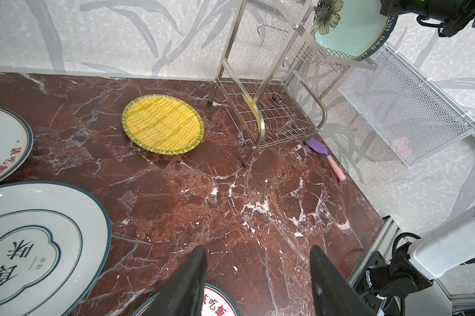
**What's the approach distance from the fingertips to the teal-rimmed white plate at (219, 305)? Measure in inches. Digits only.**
4.2

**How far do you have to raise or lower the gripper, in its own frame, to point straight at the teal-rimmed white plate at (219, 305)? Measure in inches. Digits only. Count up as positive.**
-10.5

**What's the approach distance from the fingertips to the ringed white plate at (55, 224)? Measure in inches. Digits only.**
5.7

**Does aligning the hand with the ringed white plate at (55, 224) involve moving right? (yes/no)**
No.

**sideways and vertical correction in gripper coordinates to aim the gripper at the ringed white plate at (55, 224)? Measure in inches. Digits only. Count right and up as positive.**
(-12.1, -5.1)

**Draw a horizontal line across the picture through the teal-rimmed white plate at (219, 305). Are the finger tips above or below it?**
Above.

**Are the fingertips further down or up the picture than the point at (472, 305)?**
Up.

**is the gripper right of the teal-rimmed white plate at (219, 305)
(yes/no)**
Yes.

